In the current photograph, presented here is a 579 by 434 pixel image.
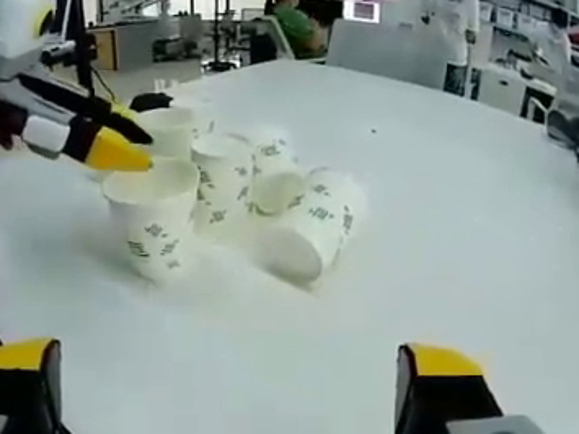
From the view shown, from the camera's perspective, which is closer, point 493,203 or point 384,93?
point 493,203

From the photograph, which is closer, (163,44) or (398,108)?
(398,108)

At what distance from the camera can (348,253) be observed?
12.59 inches

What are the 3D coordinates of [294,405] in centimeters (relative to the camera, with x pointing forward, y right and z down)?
(19.3, 0.8, 11.7)

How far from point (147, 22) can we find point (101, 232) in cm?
498.8

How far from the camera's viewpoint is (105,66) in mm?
4029

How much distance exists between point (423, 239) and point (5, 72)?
402 millimetres

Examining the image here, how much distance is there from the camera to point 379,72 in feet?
3.543

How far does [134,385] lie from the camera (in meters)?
0.186

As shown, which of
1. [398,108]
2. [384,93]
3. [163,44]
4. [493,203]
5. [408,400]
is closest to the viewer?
[408,400]

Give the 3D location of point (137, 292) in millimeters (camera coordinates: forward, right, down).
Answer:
(252, -118, 63)

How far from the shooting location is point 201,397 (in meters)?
0.189

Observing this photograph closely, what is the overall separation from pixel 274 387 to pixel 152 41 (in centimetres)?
519.4

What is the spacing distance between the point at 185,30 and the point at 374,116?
15.888ft

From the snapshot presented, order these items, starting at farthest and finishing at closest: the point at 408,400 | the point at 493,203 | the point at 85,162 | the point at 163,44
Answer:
the point at 163,44 > the point at 493,203 > the point at 85,162 > the point at 408,400

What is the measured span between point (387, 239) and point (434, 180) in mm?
177

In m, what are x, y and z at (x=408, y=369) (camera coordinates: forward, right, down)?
(0.098, 0.039, 0.048)

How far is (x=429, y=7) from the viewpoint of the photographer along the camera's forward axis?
1.964 meters

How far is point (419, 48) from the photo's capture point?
998 mm

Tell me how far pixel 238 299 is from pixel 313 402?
0.335 feet

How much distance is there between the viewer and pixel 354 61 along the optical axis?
111.4cm

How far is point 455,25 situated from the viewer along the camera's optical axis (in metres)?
1.903
